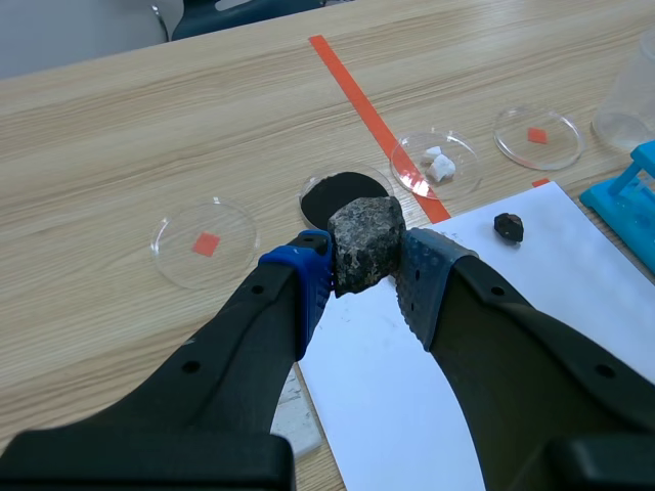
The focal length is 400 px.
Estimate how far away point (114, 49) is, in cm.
98.8
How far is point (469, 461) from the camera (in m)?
0.267
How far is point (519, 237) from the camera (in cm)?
35.1
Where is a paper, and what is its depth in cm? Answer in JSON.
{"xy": [390, 413], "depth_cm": 28.3}
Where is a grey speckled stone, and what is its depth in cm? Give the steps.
Pixel: (366, 229)
Endpoints: (335, 248), (400, 241)
Apparent span = sqrt((400 - 335)^2 + (248 - 241)^2) = 65 px
Physical span: about 2.3 cm
Distance from the camera = focal length * physical span / apparent span = 400 * 2.3 / 65 = 14.2 cm
